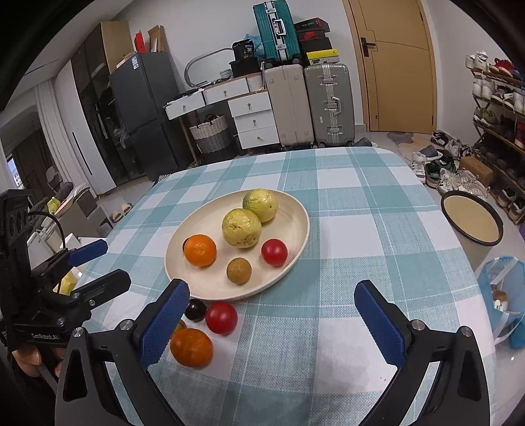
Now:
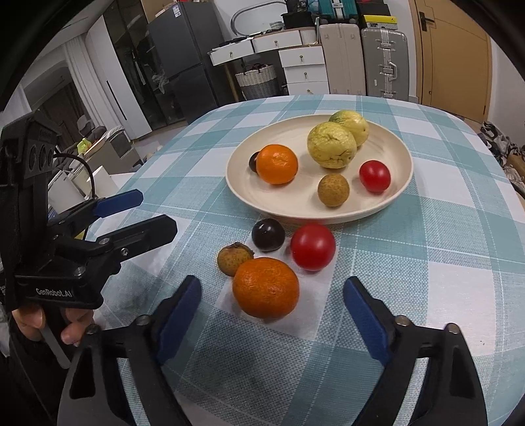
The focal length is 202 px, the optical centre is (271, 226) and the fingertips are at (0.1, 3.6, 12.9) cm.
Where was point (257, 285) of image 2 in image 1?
[181, 347]
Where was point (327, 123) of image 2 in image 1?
[234, 212]
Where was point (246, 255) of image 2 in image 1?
[179, 326]
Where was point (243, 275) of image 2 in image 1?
[175, 340]
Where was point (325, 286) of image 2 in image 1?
[234, 344]
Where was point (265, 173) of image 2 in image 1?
[191, 260]
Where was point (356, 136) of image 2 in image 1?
[263, 214]
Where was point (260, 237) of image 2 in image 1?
[188, 312]
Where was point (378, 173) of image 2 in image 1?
[274, 251]
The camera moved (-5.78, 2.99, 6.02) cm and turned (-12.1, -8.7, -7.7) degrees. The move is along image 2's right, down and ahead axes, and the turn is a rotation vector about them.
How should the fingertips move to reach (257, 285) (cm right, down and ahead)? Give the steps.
Same point in image 1: (181, 347)
Lens distortion: too large to triangulate
Depth ≈ 10.4 cm
Right of the camera = (x - centre x) · depth / focal length = (257 - 271) · 10.4 / 202 = -0.7 cm
Down from the camera = (y - centre y) · depth / focal length = (285 - 226) · 10.4 / 202 = 3.0 cm
From the fingertips = (right, down, depth) - fingertips = (-0.7, 3.0, 10.4) - (0.1, 3.6, 12.9) = (-0.8, -0.6, -2.5) cm
Between the fingers? maybe
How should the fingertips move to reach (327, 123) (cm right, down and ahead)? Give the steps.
Same point in image 1: (234, 212)
Lens distortion: too large to triangulate
Depth ≈ 17.2 cm
Right of the camera ≈ 5.4 cm
Down from the camera ≈ -10.0 cm
From the fingertips = (right, down, depth) - fingertips = (5.4, -10.0, 17.2) - (0.1, 3.6, 12.9) = (5.3, -13.6, 4.3) cm
Between the fingers? no
